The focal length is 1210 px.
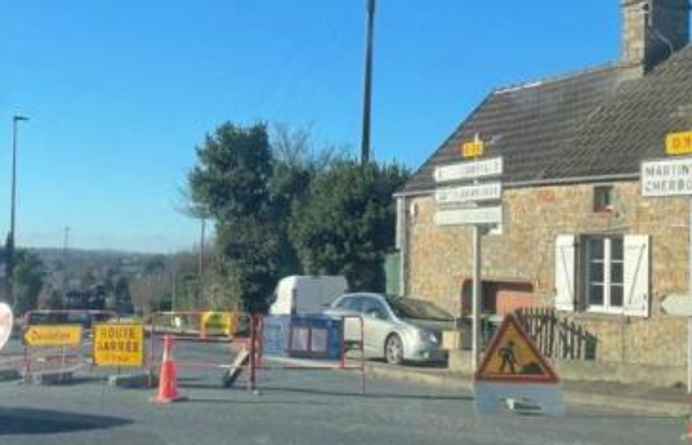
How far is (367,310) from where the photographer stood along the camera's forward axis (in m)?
24.0

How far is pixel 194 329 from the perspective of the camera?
1413 inches

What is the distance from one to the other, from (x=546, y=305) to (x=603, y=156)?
3075 millimetres

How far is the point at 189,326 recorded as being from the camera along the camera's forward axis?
36528 mm

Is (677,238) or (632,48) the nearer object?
(677,238)

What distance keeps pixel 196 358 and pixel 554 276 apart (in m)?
7.09

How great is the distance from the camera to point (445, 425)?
12940 mm

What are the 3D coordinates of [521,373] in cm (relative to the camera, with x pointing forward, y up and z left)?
(1262, -154, -178)

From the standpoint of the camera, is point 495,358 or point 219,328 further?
point 219,328

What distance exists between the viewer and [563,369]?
18667 millimetres

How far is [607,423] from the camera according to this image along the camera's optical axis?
13.8 m

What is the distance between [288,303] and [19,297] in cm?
3964

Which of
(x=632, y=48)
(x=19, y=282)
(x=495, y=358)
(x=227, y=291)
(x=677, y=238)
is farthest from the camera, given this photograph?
(x=19, y=282)

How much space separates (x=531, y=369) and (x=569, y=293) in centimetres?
1090

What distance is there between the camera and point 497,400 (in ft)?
41.3

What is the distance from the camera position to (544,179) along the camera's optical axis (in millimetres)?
24326

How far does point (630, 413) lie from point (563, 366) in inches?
143

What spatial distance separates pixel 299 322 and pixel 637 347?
288 inches

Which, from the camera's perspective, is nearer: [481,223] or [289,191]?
[481,223]

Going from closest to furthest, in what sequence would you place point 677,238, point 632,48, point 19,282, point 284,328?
point 284,328
point 677,238
point 632,48
point 19,282

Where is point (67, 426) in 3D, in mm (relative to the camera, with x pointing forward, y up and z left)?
(11722, -2005, 2724)

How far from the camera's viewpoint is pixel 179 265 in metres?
66.8

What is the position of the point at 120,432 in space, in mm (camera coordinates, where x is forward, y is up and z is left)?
(11431, -2000, 2141)
